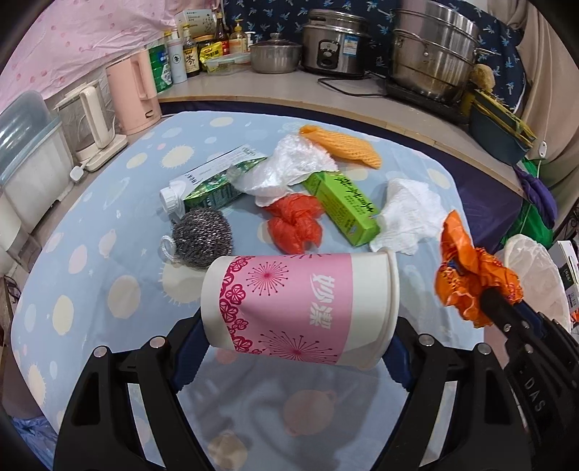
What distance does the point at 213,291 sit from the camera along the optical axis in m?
0.090

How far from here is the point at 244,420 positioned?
130 mm

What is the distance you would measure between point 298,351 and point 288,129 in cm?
38.9

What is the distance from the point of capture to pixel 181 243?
183 millimetres

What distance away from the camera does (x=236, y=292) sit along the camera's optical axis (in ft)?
0.286

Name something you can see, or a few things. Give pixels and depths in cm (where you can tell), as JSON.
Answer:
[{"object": "green box", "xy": [340, 207], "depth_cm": 23.6}, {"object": "milk carton", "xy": [213, 185], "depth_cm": 22.6}, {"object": "clear plastic bag", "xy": [285, 170]}, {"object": "steel scourer", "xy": [202, 236], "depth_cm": 18.2}, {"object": "red bag", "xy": [295, 221], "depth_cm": 21.2}, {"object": "pink-and-white paper cup", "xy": [300, 301], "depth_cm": 8.2}]

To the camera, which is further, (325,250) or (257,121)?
(257,121)

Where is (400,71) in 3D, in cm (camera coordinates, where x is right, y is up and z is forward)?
(32.4, 47.7, 46.1)

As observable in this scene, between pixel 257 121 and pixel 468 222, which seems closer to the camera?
pixel 257 121

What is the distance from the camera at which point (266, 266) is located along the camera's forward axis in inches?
3.69

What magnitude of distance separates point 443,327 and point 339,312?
0.623ft

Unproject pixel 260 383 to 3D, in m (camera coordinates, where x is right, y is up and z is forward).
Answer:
(-0.025, -0.121, 0.151)

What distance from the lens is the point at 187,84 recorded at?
584 mm

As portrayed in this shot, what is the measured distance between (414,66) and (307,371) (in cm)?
70.9

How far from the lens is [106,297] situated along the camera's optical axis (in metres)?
0.178

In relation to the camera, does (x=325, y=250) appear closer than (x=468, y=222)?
Yes

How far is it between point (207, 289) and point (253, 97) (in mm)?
505

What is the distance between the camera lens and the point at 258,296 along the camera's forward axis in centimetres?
8.5
